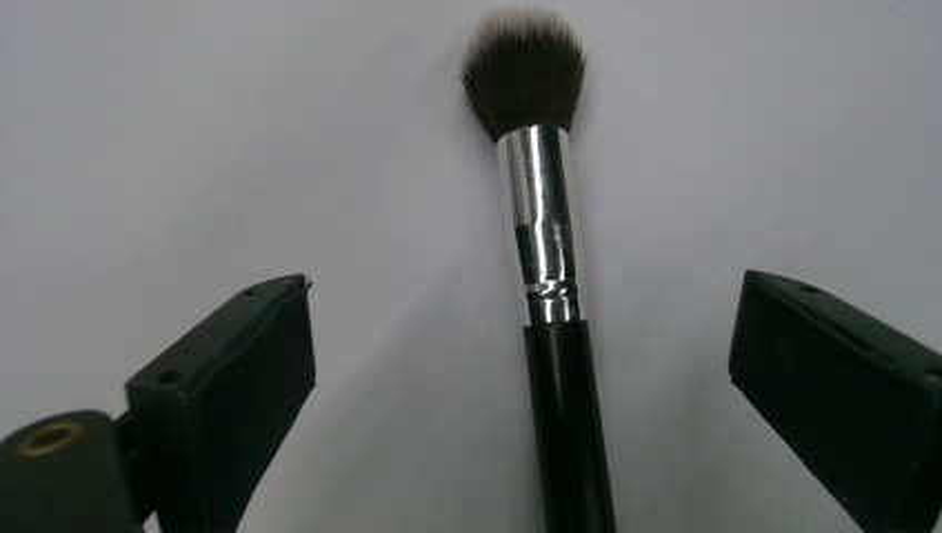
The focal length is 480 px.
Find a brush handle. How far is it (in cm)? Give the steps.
Location: (569, 443)
Endpoints: (535, 433), (601, 425)
Span in pixels = √((601 − 535)² + (433 − 425)²) = 66 px
True span ≈ 1.6 cm
Distance from the camera = focal length × true span ÷ span in pixels = 480 × 1.6 ÷ 66 = 11.6 cm
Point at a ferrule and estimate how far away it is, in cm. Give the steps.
Location: (534, 145)
Endpoints: (530, 126), (552, 323)
Span in pixels = √((552 − 530)² + (323 − 126)²) = 198 px
True span ≈ 5.0 cm
Distance from the camera = focal length × true span ÷ span in pixels = 480 × 5.0 ÷ 198 = 12.1 cm
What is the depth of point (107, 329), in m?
0.148
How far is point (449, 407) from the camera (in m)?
0.132
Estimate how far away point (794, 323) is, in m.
0.077
